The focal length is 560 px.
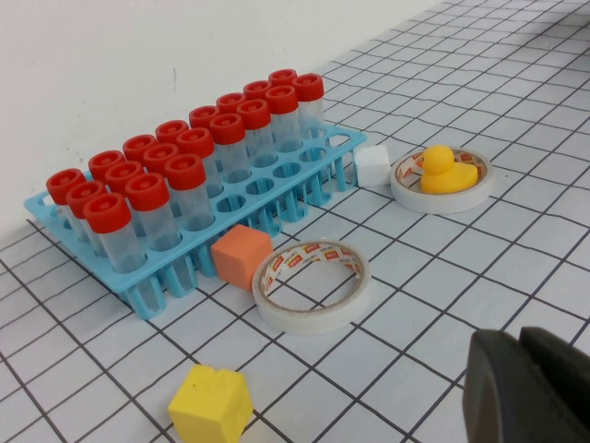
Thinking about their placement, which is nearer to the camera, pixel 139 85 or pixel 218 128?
pixel 218 128

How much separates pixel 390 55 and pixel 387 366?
59.7cm

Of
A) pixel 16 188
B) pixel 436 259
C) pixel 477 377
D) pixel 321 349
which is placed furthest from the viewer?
pixel 16 188

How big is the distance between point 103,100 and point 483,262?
0.435 metres

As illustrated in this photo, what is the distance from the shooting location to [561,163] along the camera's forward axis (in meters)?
0.535

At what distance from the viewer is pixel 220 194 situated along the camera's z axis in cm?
48.5

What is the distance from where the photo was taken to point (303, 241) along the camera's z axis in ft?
1.534

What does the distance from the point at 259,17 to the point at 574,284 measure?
20.71 inches

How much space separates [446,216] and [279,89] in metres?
0.189

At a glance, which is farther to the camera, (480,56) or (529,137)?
(480,56)

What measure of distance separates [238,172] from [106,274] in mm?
145

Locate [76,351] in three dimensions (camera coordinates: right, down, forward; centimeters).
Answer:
(-16.7, 9.5, 42.9)

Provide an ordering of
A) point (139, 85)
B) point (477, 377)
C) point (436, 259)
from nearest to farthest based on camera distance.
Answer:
point (477, 377) → point (436, 259) → point (139, 85)

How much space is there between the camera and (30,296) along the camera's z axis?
19.43 inches

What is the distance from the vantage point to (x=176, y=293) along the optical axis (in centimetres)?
45.9

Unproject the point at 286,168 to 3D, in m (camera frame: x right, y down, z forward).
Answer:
(-0.010, -0.054, 0.515)

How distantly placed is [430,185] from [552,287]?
144 millimetres

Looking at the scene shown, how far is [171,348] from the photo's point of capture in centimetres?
41.5

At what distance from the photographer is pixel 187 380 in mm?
342

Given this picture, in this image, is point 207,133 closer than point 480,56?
Yes

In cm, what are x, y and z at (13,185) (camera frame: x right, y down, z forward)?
(-29.1, -4.3, 58.1)

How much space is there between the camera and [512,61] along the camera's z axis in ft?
2.490

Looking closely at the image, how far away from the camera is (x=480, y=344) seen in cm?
10.7
